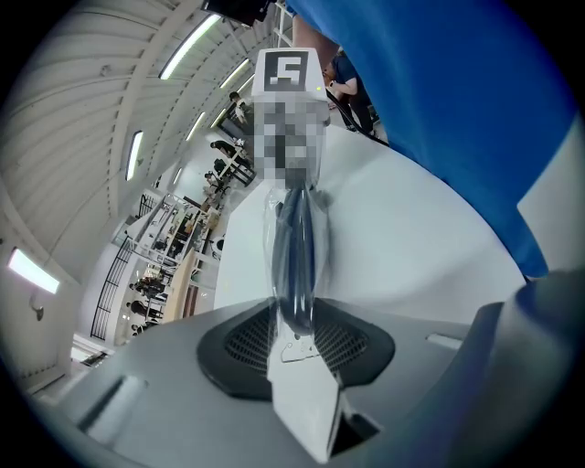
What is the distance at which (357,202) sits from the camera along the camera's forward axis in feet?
0.686

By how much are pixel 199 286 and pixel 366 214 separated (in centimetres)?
238.3

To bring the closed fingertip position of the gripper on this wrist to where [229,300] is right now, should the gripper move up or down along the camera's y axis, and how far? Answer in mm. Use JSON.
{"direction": "down", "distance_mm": 139}

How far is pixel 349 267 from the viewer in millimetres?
173

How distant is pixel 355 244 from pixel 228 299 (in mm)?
358

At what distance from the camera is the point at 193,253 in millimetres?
1191

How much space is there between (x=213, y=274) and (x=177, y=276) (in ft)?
4.604

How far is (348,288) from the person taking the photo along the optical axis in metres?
0.161

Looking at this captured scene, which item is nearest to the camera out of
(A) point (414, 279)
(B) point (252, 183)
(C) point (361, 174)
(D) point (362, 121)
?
(A) point (414, 279)

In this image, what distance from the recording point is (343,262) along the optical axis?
0.182m

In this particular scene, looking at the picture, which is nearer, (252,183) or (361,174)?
(361,174)

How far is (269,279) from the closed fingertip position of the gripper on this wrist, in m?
0.179

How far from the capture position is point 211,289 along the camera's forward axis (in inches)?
76.00

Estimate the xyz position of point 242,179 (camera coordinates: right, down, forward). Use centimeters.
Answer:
(-142.3, -154.4, 388.6)

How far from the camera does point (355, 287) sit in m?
0.156

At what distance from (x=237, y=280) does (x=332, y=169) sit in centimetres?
37.5

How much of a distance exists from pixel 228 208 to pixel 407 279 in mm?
4443

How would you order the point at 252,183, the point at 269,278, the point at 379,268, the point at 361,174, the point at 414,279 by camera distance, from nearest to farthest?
the point at 414,279
the point at 379,268
the point at 361,174
the point at 269,278
the point at 252,183

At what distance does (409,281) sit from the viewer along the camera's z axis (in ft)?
0.384

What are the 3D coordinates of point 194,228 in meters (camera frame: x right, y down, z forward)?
(-2.858, -0.077, 3.627)

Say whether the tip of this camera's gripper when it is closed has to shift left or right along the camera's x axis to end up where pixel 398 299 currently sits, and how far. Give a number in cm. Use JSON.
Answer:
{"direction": "right", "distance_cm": 10.9}

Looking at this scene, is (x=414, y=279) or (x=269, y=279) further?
(x=269, y=279)

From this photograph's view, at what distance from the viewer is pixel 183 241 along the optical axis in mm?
3208

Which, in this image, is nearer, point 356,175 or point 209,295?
point 356,175

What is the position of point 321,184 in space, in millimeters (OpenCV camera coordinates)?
(71, -105, 296)

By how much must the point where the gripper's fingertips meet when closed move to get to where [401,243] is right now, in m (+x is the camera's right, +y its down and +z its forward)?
(0.128, -0.038, 0.030)

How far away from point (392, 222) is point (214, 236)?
14.018 ft
